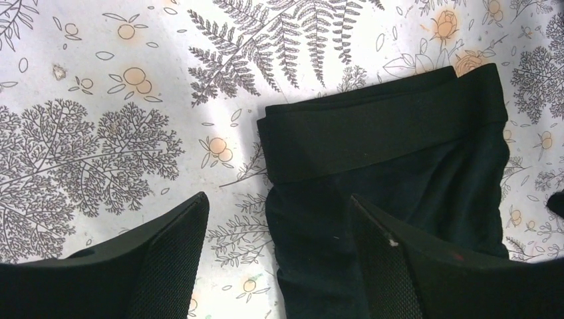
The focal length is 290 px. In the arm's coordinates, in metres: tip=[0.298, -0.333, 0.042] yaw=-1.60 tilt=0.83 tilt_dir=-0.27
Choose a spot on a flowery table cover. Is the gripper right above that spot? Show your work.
Flowery table cover: at (141, 81)
Spot straight below the gripper: (272, 193)
Gap right in the picture ≈ -0.071 m
Gap up in the picture ≈ 0.064 m
Picture right, in the arm's axes = (cos(yaw), sin(yaw)) = (cos(-1.60), sin(-1.60)) = (-0.029, -1.000)
Picture up, in the arm's axes = (-sin(yaw), cos(yaw)) = (1.000, -0.029)
Move = gap right × picture right + gap up × picture up = -0.071 × (-0.029, -1.000) + 0.064 × (1.000, -0.029) = (0.066, 0.069) m
Goal = tip + move = (0.298, -0.333) + (0.066, 0.069) = (0.364, -0.264) m
Length of the move = √(0.066² + 0.069²) = 0.095 m
Lined up (within 0.02 m)? 0.095 ≥ 0.02, so no
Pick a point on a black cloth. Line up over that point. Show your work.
Black cloth: at (396, 142)
Spot straight below the gripper: (272, 193)
Gap right in the picture ≈ 0.079 m
Gap up in the picture ≈ 0.029 m
Picture right, in the arm's axes = (cos(yaw), sin(yaw)) = (cos(-1.60), sin(-1.60)) = (-0.029, -1.000)
Picture up, in the arm's axes = (-sin(yaw), cos(yaw)) = (1.000, -0.029)
Move = gap right × picture right + gap up × picture up = 0.079 × (-0.029, -1.000) + 0.029 × (1.000, -0.029) = (0.027, -0.080) m
Goal = tip + move = (0.298, -0.333) + (0.027, -0.080) = (0.325, -0.413) m
Length of the move = √(0.027² + (-0.080)²) = 0.084 m
Already lined up (within 0.02 m)? 0.084 ≥ 0.02, so no
